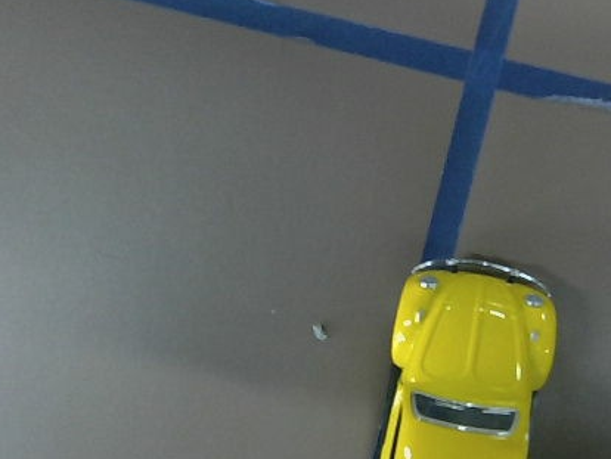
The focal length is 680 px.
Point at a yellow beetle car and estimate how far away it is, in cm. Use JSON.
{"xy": [475, 334], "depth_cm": 19.2}
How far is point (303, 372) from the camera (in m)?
0.225
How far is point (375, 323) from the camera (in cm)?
22.3
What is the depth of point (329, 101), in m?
0.220
